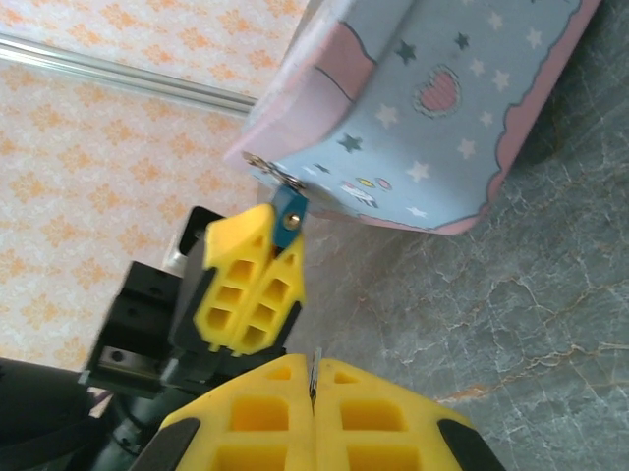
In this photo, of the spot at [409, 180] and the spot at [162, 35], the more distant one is the spot at [162, 35].
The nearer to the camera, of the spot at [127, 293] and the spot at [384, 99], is the spot at [384, 99].
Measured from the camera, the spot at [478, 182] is 4.9 inches away.
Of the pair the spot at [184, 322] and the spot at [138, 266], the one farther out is the spot at [138, 266].
